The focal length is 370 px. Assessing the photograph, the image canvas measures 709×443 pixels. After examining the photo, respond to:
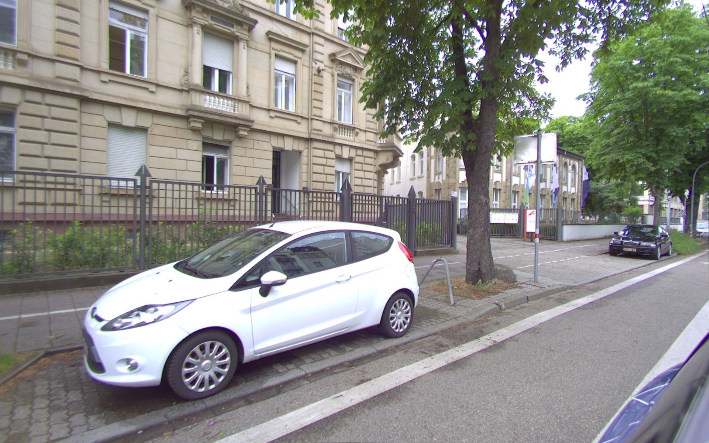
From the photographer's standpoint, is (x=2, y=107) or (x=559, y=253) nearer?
(x=2, y=107)

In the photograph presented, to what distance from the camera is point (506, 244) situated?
58.9 ft

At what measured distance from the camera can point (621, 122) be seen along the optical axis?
65.1 feet

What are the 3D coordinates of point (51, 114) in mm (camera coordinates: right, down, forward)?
(-8679, -2873, 10680)

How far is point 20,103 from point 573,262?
57.6ft

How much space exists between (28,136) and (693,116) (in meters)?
29.4

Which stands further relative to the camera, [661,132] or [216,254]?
[661,132]

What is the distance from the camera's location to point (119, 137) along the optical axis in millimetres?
12127

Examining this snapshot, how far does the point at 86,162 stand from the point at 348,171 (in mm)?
10740

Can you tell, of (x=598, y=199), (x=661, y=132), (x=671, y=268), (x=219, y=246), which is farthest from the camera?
(x=598, y=199)

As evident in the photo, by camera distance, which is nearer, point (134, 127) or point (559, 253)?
point (134, 127)

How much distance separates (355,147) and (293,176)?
350 cm

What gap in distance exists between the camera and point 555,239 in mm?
21429

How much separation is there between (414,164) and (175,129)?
2619 centimetres

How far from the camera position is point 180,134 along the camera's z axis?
13.2 meters

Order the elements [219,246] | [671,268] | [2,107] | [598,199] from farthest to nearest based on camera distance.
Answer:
[598,199] → [671,268] → [2,107] → [219,246]

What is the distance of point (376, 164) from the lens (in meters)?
19.5

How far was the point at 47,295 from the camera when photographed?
587 centimetres

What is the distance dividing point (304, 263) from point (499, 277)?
5.18 metres

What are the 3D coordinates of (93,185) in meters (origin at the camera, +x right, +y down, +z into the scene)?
(-8.05, -0.95, 11.51)

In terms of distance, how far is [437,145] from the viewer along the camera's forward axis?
26.9 feet

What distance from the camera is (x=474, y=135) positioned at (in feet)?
25.4

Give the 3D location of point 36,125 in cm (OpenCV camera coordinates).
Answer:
(-894, -253, 1045)
